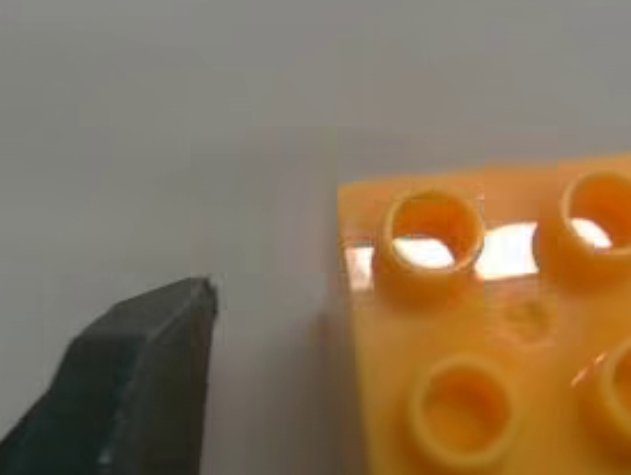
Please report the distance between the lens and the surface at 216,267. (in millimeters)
110 mm
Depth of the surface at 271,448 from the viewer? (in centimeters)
10.0 cm
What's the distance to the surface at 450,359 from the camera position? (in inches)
3.1 in
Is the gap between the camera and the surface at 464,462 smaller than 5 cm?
no
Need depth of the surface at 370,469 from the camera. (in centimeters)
8.0 cm
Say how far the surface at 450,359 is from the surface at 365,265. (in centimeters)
1.3 cm
